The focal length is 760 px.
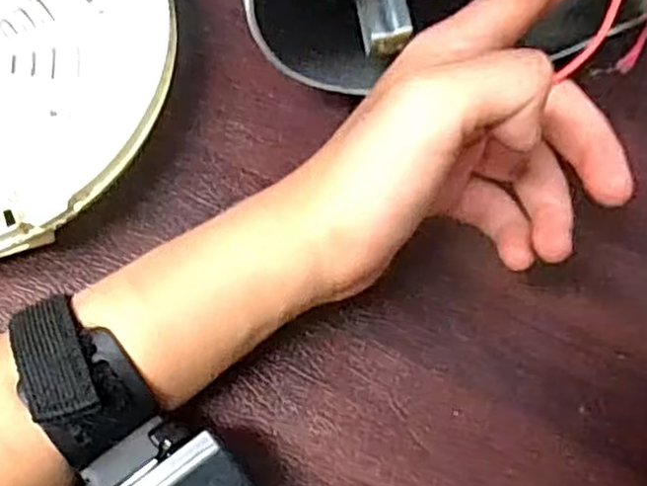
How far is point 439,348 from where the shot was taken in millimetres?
323

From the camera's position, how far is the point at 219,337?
0.243 meters

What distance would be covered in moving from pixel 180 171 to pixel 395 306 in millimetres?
110

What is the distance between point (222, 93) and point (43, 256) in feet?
0.360

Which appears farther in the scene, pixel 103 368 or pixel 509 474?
pixel 509 474

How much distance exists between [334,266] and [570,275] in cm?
14.0

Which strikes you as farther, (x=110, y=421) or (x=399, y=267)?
(x=399, y=267)

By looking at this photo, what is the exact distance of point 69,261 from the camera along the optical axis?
313 mm

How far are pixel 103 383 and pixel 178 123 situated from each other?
0.158 m

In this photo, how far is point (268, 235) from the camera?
0.798ft

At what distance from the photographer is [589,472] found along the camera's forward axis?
313 mm

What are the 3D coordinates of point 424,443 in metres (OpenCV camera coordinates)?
(0.039, 0.080, 0.306)

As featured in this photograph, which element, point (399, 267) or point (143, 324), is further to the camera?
point (399, 267)

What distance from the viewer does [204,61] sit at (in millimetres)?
355

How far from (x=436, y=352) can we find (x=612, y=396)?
0.232 ft

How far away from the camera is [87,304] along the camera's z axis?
23.6cm

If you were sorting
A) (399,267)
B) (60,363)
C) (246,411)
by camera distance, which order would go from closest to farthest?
1. (60,363)
2. (246,411)
3. (399,267)

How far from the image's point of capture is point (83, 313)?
23.3cm

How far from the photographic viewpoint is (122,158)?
0.976 feet

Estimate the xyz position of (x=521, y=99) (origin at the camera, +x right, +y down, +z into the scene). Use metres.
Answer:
(0.053, -0.038, 0.234)

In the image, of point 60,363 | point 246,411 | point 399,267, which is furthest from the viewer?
point 399,267

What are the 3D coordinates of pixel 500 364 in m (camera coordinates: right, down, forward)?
(0.070, 0.051, 0.325)

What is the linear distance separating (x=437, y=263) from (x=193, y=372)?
0.134 metres
